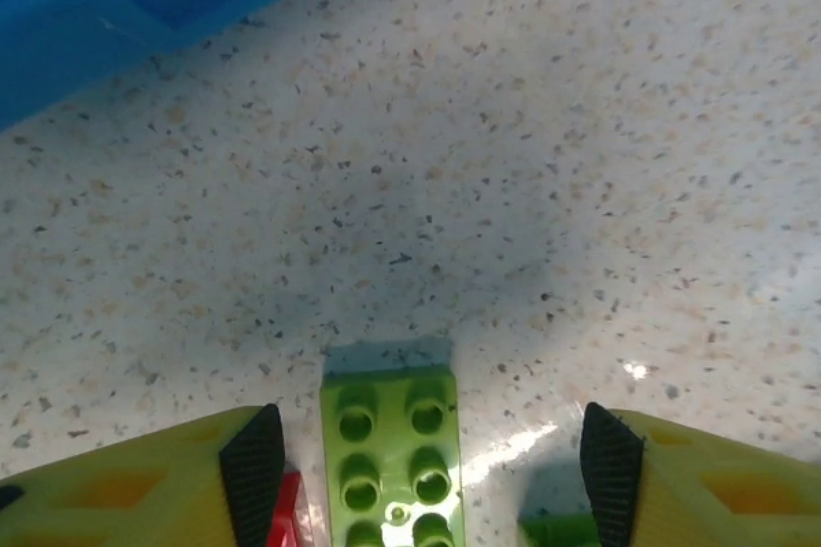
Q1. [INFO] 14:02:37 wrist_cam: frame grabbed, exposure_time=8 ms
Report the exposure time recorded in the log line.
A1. 8 ms

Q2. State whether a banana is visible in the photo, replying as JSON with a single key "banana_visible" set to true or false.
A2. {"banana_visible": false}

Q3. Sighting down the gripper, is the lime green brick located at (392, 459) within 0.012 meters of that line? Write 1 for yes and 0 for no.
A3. 0

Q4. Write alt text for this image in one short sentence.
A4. A green studded toy brick lies on a speckled white surface between two yellow gripper fingers with dark pads.

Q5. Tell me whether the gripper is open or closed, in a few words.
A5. The gripper is open.

